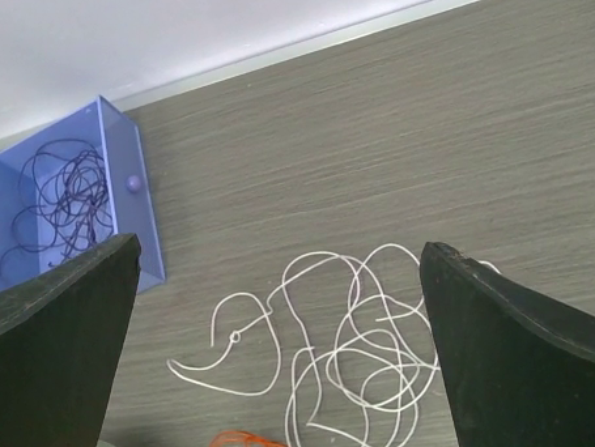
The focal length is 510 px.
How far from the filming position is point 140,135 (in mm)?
640

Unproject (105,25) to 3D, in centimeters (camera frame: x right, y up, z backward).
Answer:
(-22.5, 23.1, -57.7)

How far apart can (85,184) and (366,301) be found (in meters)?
0.389

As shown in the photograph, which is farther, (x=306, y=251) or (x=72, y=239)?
(x=72, y=239)

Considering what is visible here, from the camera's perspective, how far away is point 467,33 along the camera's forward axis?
0.524 meters

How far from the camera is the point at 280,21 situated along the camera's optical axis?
1.943 ft

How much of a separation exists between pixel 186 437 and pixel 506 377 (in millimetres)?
447

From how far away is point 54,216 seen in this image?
0.636 metres

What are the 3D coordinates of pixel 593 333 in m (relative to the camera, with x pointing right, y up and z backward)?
(0.046, -0.017, -0.081)

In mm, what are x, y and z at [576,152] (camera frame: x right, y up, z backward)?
(243, 62, -445)

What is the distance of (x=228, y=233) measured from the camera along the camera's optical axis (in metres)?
0.543

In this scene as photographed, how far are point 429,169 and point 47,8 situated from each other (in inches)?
17.74

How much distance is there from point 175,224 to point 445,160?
296mm

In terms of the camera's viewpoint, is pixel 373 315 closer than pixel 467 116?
Yes

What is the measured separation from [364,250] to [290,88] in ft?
0.709

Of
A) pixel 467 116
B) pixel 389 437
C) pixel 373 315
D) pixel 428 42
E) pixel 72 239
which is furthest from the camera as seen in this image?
pixel 72 239

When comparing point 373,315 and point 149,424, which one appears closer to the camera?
point 373,315

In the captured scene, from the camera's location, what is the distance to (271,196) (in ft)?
1.770

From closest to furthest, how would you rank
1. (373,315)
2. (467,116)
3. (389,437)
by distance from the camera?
(389,437), (373,315), (467,116)

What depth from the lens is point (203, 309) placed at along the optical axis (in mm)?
523

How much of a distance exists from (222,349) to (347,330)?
125mm

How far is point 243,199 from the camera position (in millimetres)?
551

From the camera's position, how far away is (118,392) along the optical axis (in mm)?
525
